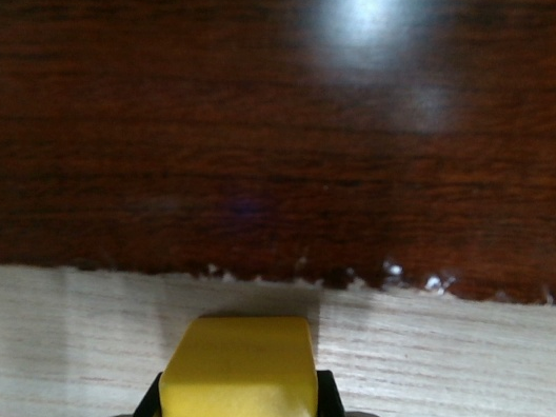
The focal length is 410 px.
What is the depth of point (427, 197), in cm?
14.1
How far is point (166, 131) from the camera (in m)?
0.14
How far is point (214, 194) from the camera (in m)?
0.14
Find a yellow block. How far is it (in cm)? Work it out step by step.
Position in the image: (238, 384)
Edge pixels: (162, 405), (316, 405)
Size in the image = 316 - 162 = 154 px
Physical size ≈ 4.8 cm
Depth = focal length * physical size / size in the image = 410 * 4.8 / 154 = 12.8 cm
